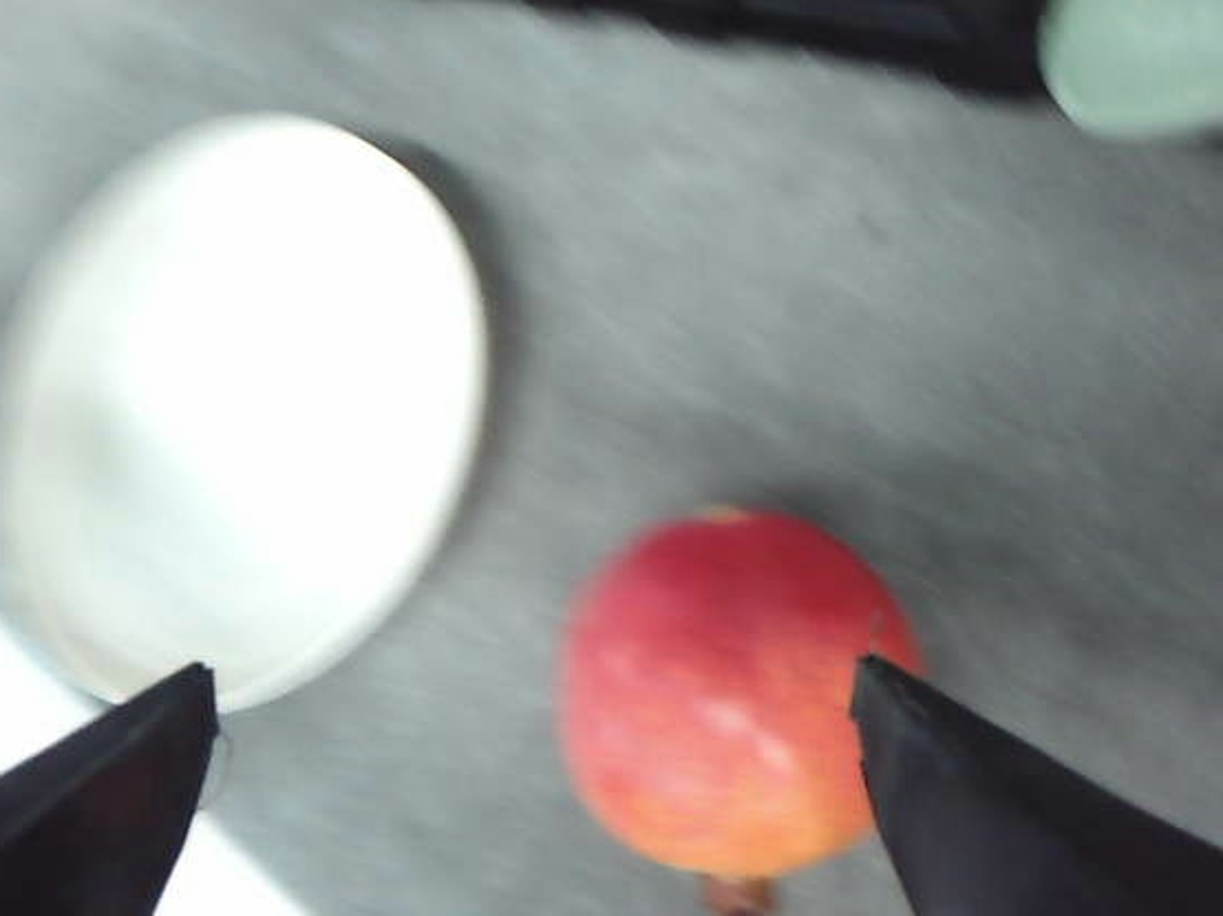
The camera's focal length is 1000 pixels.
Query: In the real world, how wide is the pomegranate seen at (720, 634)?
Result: My estimate is 76 mm.
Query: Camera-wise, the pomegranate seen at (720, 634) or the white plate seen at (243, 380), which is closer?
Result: The pomegranate sits closer.
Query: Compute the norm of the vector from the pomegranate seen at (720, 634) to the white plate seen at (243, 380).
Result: 223 mm or so.
